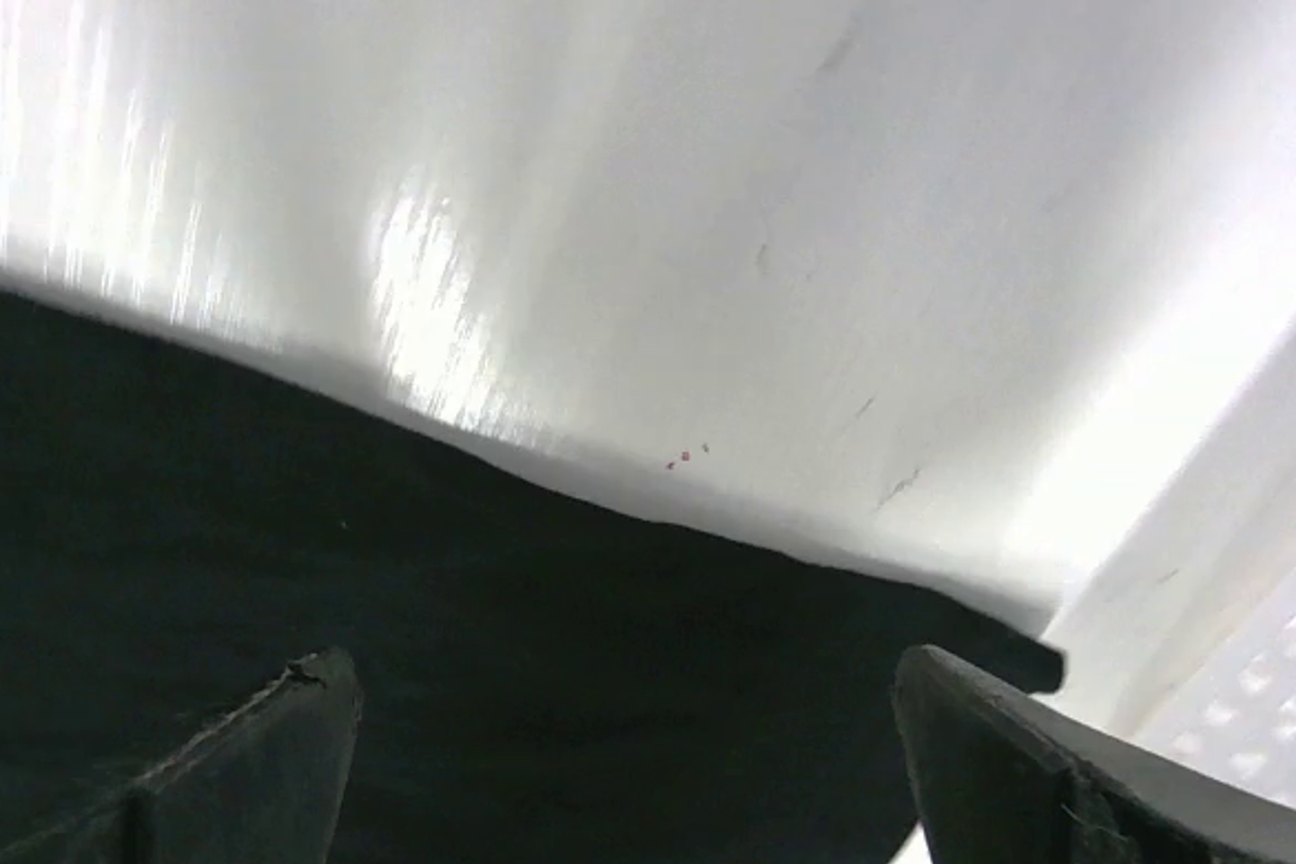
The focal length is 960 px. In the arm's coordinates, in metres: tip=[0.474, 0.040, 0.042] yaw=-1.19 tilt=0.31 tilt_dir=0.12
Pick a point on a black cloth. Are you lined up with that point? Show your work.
Black cloth: pixel (36, 521)
Where the gripper would land: (610, 539)
Offset right in the image ≈ -0.102 m
Offset up in the image ≈ 0.009 m
Image right, in the arm's axes = (cos(yaw), sin(yaw)) = (cos(-1.19), sin(-1.19)) = (0.372, -0.928)
Image up, in the arm's axes = (-sin(yaw), cos(yaw)) = (0.928, 0.372)
Move = offset right · image right + offset up · image up = -0.102 · (0.372, -0.928) + 0.009 · (0.928, 0.372) = (-0.030, 0.098) m
New position = tip + move = (0.474, 0.040) + (-0.030, 0.098) = (0.444, 0.138) m
Distance to move = √((-0.030)² + 0.098²) = 0.102 m
Lined up (within 0.02 m)? 0.102 ≥ 0.02, so no
